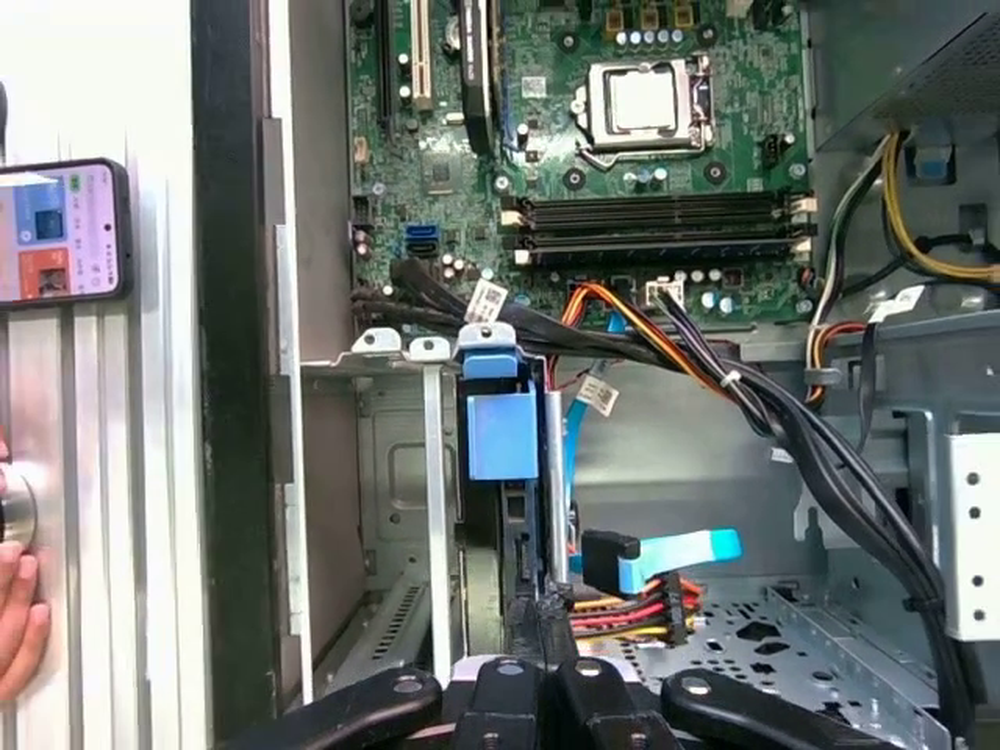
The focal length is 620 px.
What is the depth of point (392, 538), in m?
0.34
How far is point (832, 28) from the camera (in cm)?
31.6
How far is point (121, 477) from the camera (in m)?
0.35
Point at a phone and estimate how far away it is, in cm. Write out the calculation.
Position in the image: (64, 211)
Edges: (66, 163), (66, 302)
Size in the image = 302 - 163 = 139 px
True size ≈ 7.8 cm
Depth = focal length * true size / size in the image = 620 * 7.8 / 139 = 34.8 cm
